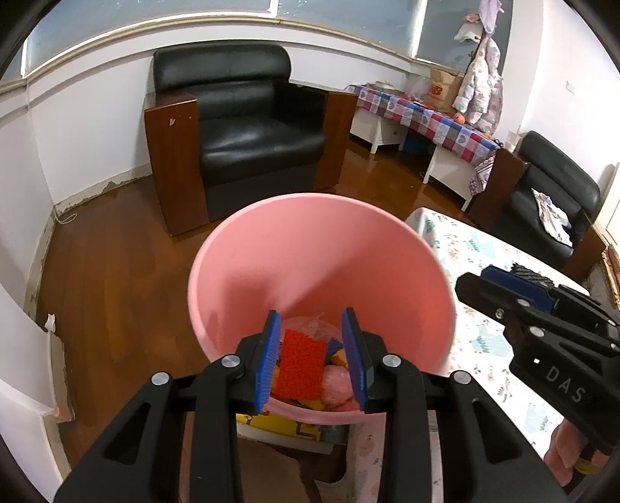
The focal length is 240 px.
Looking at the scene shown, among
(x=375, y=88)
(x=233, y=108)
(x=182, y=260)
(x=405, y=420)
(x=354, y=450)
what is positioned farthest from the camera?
(x=375, y=88)

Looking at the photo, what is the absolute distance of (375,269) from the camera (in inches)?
11.21

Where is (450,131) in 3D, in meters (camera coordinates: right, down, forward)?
(0.901, -0.775, 1.208)

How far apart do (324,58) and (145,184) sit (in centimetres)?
154.5

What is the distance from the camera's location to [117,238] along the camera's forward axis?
2.797ft

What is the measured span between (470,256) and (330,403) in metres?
0.287

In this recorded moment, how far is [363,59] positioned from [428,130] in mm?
905

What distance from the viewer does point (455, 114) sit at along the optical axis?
1.222 meters

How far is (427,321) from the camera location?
0.204 m

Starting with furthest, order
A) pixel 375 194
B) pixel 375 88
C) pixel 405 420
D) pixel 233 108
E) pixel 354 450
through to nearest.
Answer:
pixel 375 88
pixel 375 194
pixel 233 108
pixel 354 450
pixel 405 420

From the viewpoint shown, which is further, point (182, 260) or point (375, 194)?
point (375, 194)

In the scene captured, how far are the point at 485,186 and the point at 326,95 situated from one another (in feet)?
3.474

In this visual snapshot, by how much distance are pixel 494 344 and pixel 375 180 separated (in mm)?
1432

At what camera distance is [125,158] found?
1.087 meters

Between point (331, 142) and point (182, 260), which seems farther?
point (331, 142)

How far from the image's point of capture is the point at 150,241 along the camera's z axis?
872 millimetres

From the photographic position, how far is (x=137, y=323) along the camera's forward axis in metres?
0.619

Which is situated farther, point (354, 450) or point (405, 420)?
point (354, 450)

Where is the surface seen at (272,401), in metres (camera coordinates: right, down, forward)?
(-0.022, 0.085, 0.116)

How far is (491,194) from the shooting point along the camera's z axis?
3.648 ft

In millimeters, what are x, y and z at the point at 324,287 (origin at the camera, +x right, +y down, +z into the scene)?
(21, 53, 350)

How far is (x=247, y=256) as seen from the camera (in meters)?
0.254

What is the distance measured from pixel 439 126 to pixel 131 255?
186.5cm
